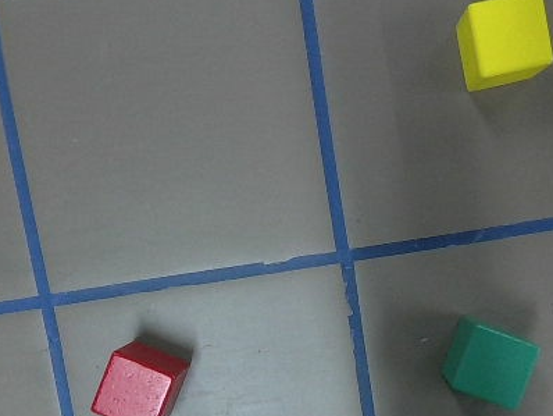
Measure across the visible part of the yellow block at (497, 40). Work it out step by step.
Physical size ≈ 5.9 cm
Edges: (460, 48), (547, 31)
Size in the image = sqrt((547 - 460)^2 + (48 - 31)^2) = 89 px
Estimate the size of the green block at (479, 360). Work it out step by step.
Physical size ≈ 5.8 cm
Edges: (451, 349), (529, 379)
Size in the image = sqrt((529 - 451)^2 + (379 - 349)^2) = 84 px
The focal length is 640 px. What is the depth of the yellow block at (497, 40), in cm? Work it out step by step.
Distance from the camera = focal length * physical size / size in the image = 640 * 5.9 / 89 = 42.4 cm
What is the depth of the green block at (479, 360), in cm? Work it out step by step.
Distance from the camera = focal length * physical size / size in the image = 640 * 5.8 / 84 = 44.2 cm
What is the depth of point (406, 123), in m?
0.488
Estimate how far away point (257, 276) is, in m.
0.506
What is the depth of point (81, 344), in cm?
51.8
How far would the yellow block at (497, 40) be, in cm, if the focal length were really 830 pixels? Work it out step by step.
Distance from the camera = focal length * physical size / size in the image = 830 * 5.9 / 89 = 55.0 cm
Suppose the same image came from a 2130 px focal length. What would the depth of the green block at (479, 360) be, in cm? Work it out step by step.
Distance from the camera = focal length * physical size / size in the image = 2130 * 5.8 / 84 = 147.1 cm
